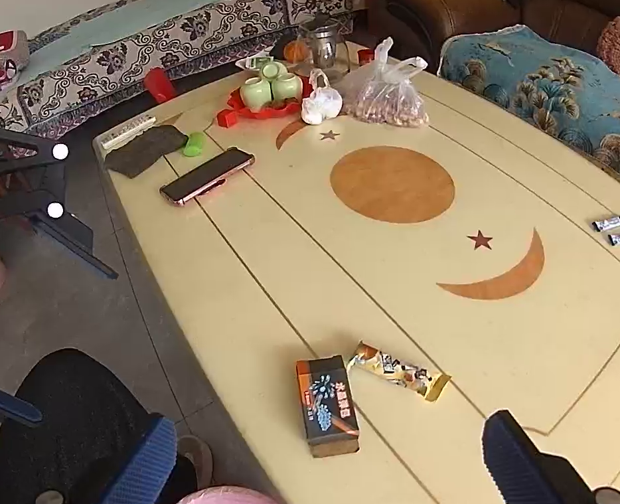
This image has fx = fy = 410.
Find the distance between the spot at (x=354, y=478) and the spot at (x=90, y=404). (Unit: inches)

13.8

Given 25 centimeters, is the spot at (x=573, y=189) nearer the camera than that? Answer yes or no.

no

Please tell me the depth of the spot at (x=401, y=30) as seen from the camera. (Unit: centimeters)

149.0

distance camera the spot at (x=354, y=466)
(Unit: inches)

14.1

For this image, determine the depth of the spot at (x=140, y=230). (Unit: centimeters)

63.4

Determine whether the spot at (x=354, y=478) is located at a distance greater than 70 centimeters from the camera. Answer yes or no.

no

